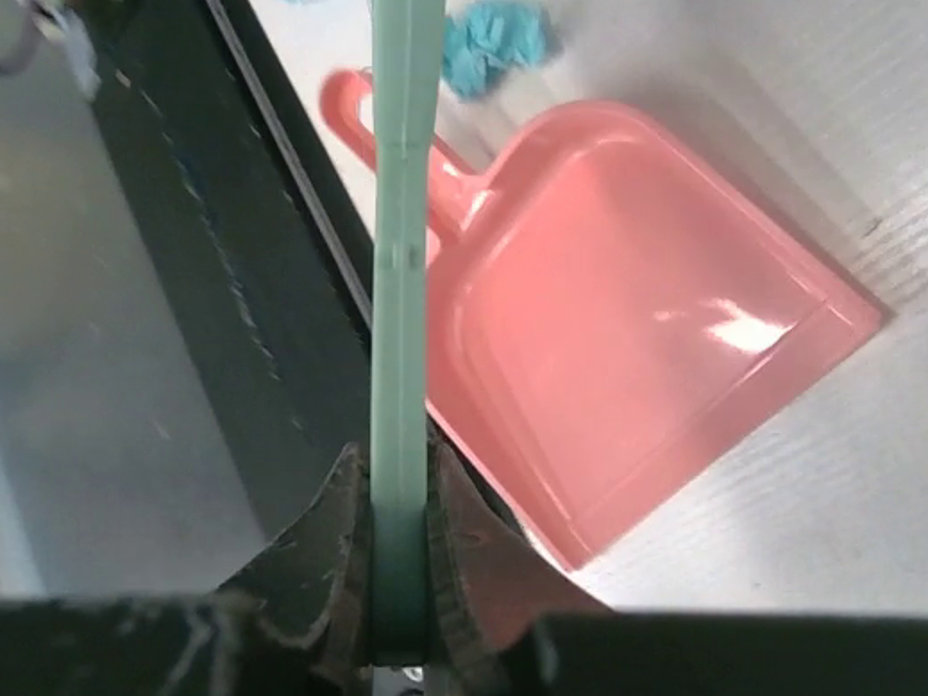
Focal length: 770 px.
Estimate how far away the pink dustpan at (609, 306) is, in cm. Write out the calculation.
Physical size ≈ 12.9 cm
Opposite edges: (494, 164), (726, 450)
Size in pixels = sqrt((726 - 494)^2 + (450 - 164)^2) = 368 px
Distance from the camera = focal length * physical size / size in pixels = 770 * 12.9 / 368 = 27.0 cm
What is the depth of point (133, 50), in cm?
48.6
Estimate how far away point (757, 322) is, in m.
0.25
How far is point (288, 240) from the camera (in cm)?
40.7
